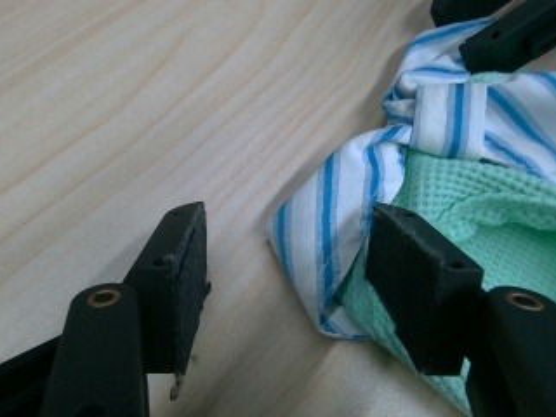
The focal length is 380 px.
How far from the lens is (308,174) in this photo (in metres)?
0.13

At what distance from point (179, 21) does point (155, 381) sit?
139 millimetres

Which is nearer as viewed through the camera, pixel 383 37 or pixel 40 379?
pixel 40 379

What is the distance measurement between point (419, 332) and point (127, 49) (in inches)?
5.60

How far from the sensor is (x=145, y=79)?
14.0 cm

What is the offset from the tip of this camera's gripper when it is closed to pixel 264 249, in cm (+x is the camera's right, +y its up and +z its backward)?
(-0.7, -0.6, -0.5)

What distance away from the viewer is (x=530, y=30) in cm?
13.5

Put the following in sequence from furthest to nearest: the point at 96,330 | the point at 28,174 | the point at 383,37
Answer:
the point at 383,37 > the point at 28,174 > the point at 96,330

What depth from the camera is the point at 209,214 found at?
12.0 centimetres

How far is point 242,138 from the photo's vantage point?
13.5 cm

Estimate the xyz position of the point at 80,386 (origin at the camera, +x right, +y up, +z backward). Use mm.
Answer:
(-26, -23, -48)

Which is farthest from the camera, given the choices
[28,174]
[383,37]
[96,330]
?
[383,37]

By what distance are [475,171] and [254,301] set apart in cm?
7.8

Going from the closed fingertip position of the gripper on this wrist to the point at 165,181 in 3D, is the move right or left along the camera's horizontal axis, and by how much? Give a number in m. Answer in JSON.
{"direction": "left", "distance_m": 0.040}

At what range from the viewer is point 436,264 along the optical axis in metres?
0.07

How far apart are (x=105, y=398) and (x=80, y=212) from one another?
8.1 centimetres

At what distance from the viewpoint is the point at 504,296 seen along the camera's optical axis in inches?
2.67

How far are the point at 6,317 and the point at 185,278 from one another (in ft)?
0.20

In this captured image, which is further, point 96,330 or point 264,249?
point 264,249

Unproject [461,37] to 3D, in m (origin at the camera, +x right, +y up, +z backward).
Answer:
(0.070, 0.066, -0.148)

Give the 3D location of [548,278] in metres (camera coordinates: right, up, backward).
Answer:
(0.086, -0.023, -0.125)

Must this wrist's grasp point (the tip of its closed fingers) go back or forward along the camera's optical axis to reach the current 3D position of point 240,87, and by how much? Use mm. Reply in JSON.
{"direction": "forward", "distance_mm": 33}

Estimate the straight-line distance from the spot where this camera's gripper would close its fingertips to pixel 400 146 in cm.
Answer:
4.6

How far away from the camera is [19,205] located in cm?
11.1

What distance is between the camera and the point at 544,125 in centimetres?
12.8

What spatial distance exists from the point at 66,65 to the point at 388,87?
12.7 cm

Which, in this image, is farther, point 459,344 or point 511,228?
point 511,228
